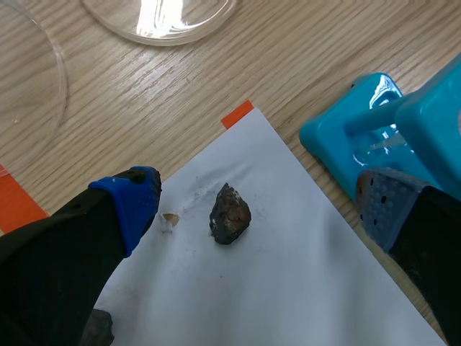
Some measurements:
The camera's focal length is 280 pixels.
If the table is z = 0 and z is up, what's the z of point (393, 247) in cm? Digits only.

6.0

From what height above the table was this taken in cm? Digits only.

14.9

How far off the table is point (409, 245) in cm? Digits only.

6.9

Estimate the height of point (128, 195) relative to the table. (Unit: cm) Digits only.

5.0

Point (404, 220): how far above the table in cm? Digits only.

6.7

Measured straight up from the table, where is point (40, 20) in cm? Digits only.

0.0

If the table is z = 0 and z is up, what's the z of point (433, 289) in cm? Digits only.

7.6

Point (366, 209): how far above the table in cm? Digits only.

4.4

